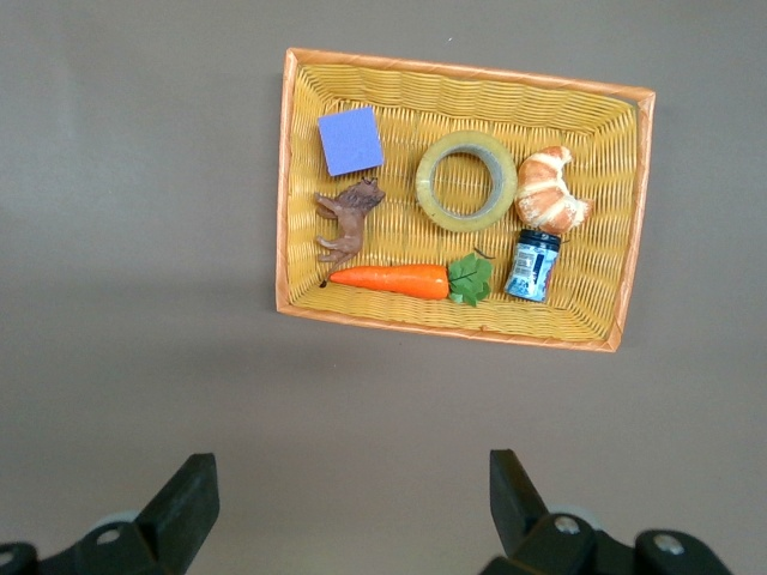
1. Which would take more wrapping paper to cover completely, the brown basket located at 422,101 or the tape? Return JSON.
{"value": "the brown basket"}
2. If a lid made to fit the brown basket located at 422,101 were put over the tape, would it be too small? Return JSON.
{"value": "no"}
